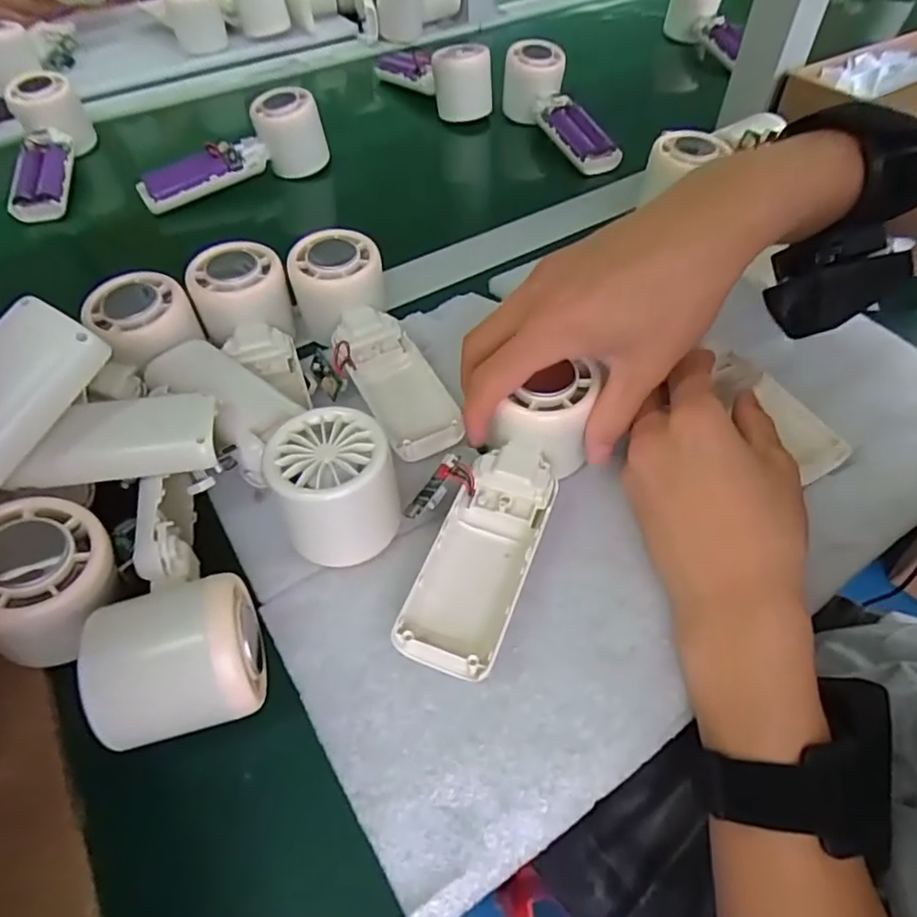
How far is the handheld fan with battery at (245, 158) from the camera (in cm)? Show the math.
Endpoints: (136, 184), (325, 135)
Real size ≈ 16.8 cm
Size in pixels = sqrt((325 - 136)^2 + (184 - 135)^2) = 195 px
Focal length ≈ 610 px
Depth = focal length * real size / size in pixels = 610 * 16.8 / 195 = 52.6 cm
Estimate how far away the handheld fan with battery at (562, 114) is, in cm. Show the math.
Endpoints: (513, 43), (590, 176)
Real size ≈ 14.7 cm
Size in pixels = sqrt((590 - 513)^2 + (176 - 43)^2) = 154 px
Depth = focal length * real size / size in pixels = 610 * 14.7 / 154 = 58.2 cm
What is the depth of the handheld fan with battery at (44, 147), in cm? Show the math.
Endpoints: (48, 71), (52, 221)
Real size ≈ 13.1 cm
Size in pixels = sqrt((52 - 48)^2 + (221 - 71)^2) = 150 px
Depth = focal length * real size / size in pixels = 610 * 13.1 / 150 = 53.3 cm
